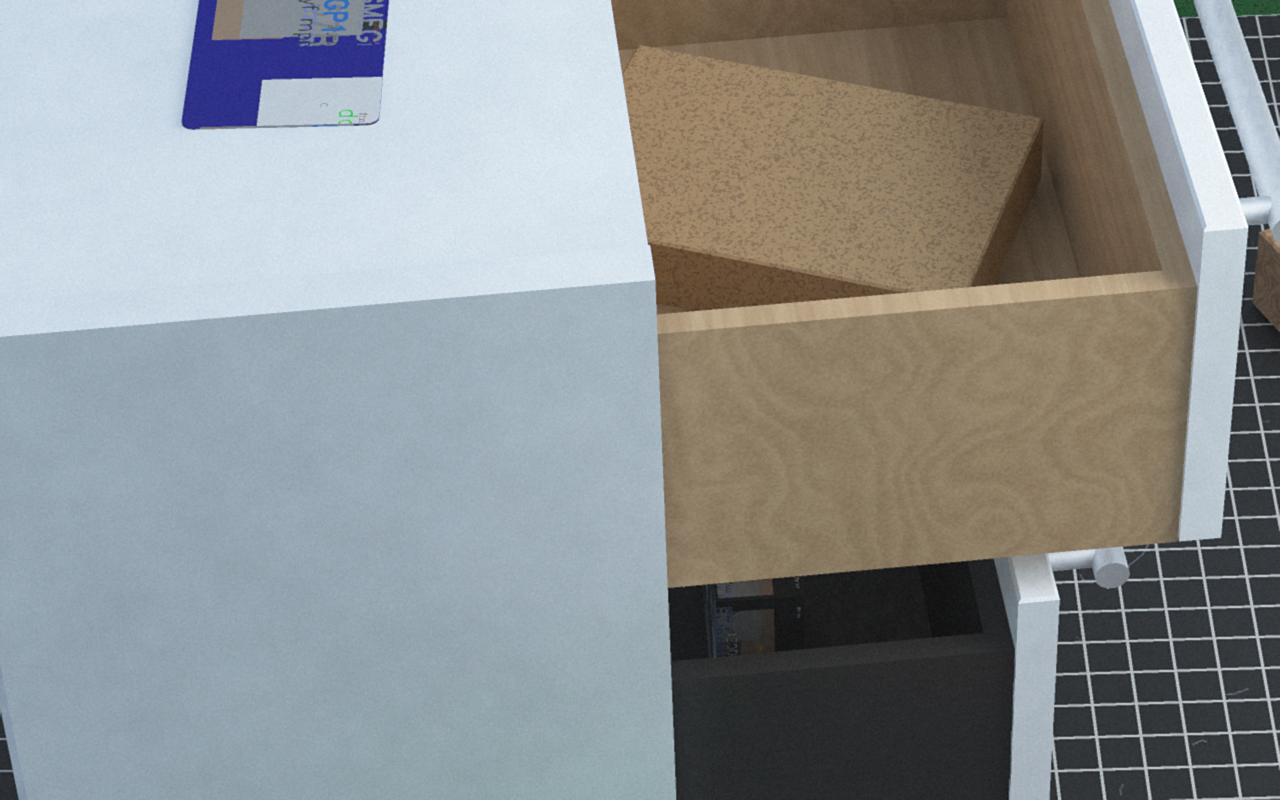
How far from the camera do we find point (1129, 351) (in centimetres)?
109.5

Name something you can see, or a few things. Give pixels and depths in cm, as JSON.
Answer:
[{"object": "box", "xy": [818, 184], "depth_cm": 122.8}]

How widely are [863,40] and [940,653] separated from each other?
0.815 ft

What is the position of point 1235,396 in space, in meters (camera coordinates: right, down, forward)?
(0.210, -0.001, 1.412)

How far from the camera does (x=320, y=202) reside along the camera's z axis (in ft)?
3.480

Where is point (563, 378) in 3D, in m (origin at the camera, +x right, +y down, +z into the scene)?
(-0.020, -0.006, 1.051)

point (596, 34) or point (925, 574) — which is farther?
point (925, 574)

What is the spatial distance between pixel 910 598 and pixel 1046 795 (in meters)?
0.126

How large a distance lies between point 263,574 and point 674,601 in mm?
259

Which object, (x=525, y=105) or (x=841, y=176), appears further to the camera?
(x=841, y=176)

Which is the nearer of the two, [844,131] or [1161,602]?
[844,131]

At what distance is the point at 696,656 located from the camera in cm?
130.0

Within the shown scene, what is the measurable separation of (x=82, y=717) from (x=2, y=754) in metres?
0.193

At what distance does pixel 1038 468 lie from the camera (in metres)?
1.121

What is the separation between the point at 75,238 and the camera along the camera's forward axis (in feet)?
3.454

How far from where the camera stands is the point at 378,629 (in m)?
1.106

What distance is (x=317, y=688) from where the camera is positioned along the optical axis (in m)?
1.119

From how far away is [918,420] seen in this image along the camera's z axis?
1.105 m
